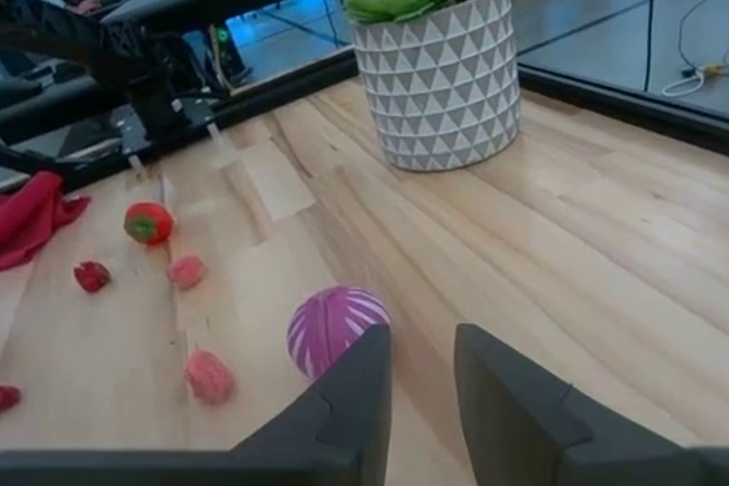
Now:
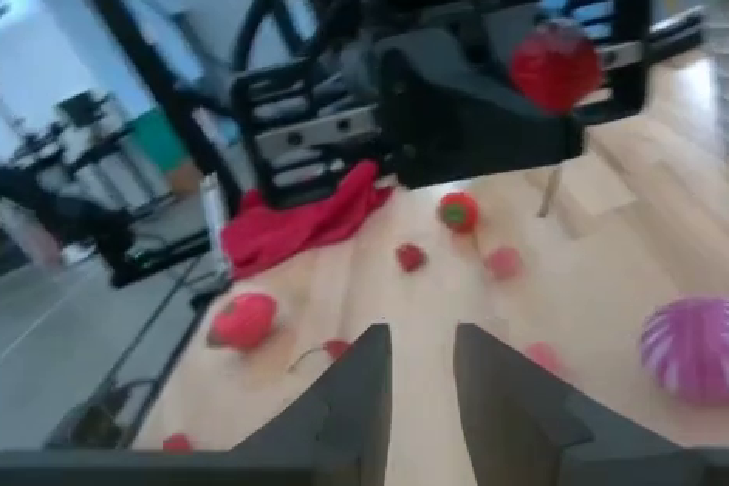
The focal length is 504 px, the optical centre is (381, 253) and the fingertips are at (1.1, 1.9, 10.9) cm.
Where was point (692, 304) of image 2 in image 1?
[324, 293]
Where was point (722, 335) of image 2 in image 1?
[344, 319]
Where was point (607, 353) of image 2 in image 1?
[271, 350]
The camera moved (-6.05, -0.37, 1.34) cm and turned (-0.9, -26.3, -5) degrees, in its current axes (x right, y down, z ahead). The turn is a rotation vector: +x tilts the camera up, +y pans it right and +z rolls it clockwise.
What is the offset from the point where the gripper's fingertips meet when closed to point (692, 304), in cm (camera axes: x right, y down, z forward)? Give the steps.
In image 1: (324, 293)
Lens distortion: small
Corrected for the turn = (324, 293) rotated by (0.9, 26.3, 5) degrees = (559, 292)
Disparity in x = 559 − 692 = -133 px
Pixels from centre = 559 − 381 = 178 px
Depth = (focal length × move right − pixels from centre × move ahead) / disparity = (504 × (-6.05) − 178 × 1.34) / (-133) = (-3049.2 − 238.52) / (-133) = -3287.72 / (-133) = 24.7 cm
Right of the camera ≈ 15.4 cm
Down from the camera ≈ 2.5 cm
Offset = (right, down, depth) − fingertips = (15.4, 2.5, 24.7) − (1.1, 1.9, 10.9) = (14.3, 0.6, 13.8) cm
Would the fingertips close on that exact spot? no
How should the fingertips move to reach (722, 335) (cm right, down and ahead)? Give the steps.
In image 1: (344, 319)
Lens distortion: small
Corrected for the turn = (344, 319) rotated by (0.9, 26.3, 5) degrees = (579, 322)
Disparity in x = 579 − 722 = -143 px
Pixels from centre = 579 − 381 = 198 px
Depth = (focal length × move right − pixels from centre × move ahead) / disparity = (504 × (-6.05) − 198 × 1.34) / (-143) = (-3049.2 − 265.32) / (-143) = -3314.52 / (-143) = 23.2 cm
Right of the camera ≈ 15.9 cm
Down from the camera ≈ 3.8 cm
Offset = (right, down, depth) − fingertips = (15.9, 3.8, 23.2) − (1.1, 1.9, 10.9) = (14.8, 1.9, 12.3) cm
Would the fingertips close on that exact spot? no
